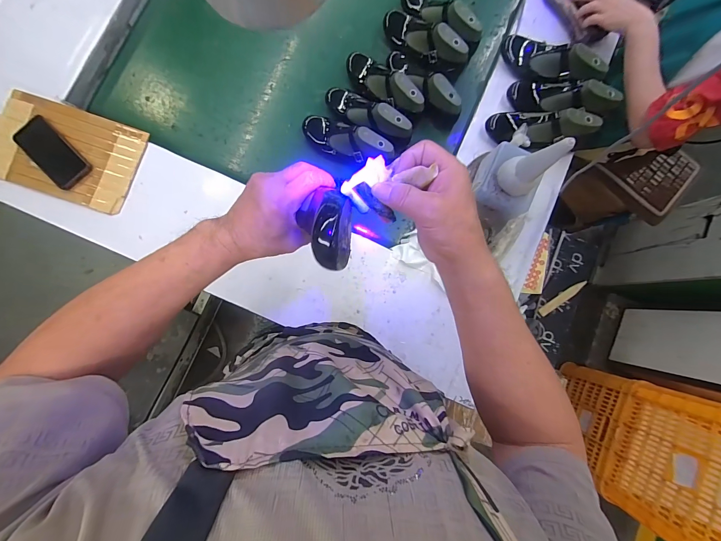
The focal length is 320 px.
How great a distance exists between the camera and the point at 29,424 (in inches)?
9.17

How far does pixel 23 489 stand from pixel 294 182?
0.30m

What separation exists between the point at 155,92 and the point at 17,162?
324 mm

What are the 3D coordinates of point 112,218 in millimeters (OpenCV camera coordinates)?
(-540, -113, 690)

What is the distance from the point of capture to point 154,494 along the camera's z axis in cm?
17.8

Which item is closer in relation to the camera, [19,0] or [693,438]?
[19,0]

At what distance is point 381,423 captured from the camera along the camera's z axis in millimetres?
251

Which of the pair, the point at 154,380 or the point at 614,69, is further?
the point at 154,380

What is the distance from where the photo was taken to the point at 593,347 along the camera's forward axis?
4.927ft

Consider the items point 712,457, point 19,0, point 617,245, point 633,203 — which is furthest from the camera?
point 617,245

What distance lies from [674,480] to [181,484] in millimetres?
1359

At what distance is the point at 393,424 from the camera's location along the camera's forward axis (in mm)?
252

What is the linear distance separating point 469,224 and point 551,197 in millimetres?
602

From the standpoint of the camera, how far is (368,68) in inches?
29.72

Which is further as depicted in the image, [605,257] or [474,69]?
[605,257]

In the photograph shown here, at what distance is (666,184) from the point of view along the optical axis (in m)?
1.04

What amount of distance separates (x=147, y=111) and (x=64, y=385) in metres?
0.75

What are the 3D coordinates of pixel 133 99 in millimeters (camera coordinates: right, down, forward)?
(-555, -418, 777)

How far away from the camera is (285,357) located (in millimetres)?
329

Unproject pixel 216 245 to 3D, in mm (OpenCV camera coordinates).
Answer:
(-155, -27, 342)

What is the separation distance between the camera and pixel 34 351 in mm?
294

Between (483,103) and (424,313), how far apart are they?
0.52m

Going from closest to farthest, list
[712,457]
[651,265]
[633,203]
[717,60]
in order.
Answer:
[717,60] < [712,457] < [633,203] < [651,265]
